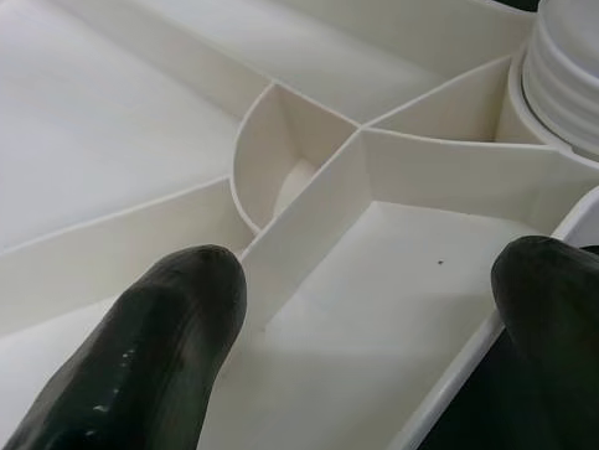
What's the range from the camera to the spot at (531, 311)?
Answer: About 8.4 centimetres.
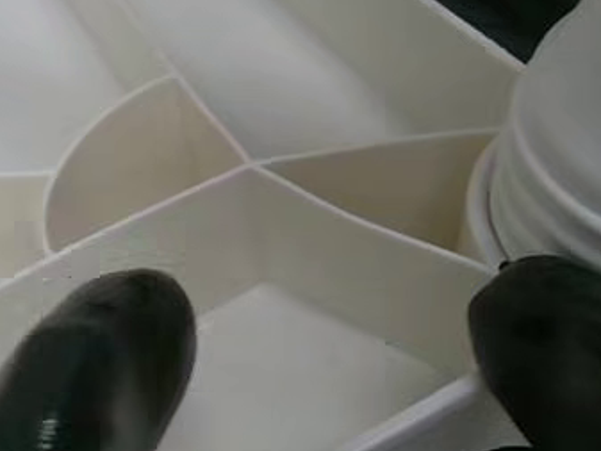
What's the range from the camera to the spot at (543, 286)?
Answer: About 8.8 centimetres.
